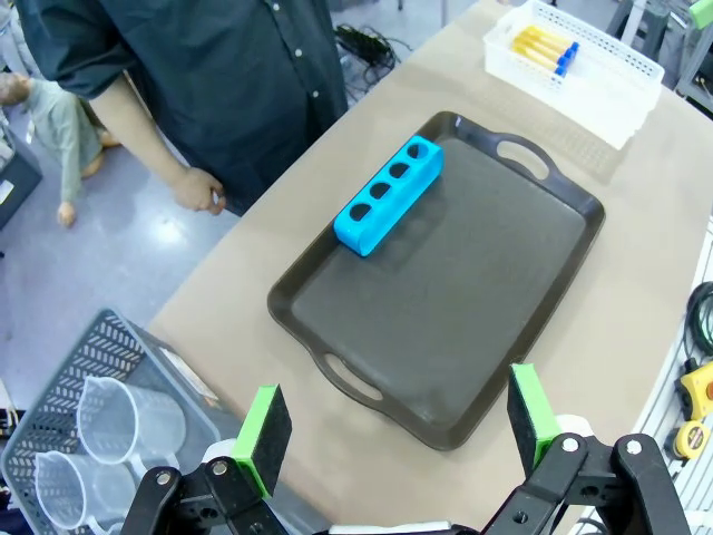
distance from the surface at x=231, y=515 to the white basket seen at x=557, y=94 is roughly 674 mm
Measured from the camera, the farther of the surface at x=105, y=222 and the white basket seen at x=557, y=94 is the surface at x=105, y=222.
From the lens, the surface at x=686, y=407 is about 488 mm away.
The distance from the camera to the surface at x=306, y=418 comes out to 452 mm.
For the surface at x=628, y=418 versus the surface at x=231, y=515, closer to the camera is the surface at x=231, y=515.
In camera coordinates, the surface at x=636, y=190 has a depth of 512 mm.
